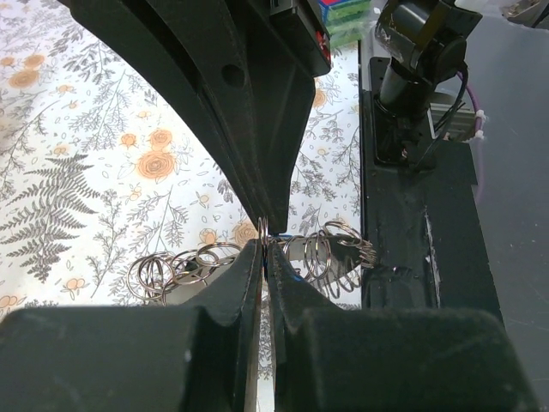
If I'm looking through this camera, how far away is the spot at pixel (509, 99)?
453 millimeters
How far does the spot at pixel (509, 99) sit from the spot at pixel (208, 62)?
495 millimeters
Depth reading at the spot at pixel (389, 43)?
347 millimeters
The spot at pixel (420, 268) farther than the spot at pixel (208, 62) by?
206 millimeters
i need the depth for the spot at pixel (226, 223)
347 millimeters
